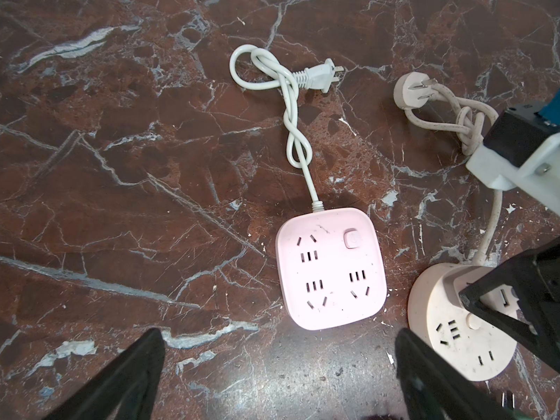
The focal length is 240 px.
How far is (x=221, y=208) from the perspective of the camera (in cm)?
24.4

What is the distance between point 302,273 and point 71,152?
9.92 inches

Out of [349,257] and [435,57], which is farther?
[435,57]

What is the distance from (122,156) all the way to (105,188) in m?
0.034

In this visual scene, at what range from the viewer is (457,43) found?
1.013 feet

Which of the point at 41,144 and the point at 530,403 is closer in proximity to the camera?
the point at 41,144

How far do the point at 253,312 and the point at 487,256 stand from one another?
0.893ft

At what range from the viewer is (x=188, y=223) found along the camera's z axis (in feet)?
0.781

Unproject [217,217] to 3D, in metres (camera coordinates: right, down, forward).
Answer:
(-0.064, 0.007, 0.242)

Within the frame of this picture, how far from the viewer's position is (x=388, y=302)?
0.252 meters

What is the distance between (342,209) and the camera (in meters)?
0.229

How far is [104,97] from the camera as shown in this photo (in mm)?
245

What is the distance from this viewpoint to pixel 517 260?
14.3 cm

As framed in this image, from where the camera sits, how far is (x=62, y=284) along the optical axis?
217 millimetres

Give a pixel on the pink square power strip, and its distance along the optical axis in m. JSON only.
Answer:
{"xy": [330, 267], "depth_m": 0.219}

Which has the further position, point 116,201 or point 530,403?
point 530,403

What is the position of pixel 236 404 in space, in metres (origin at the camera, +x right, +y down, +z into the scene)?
(-0.041, 0.170, 0.221)

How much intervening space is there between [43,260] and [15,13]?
0.243 meters
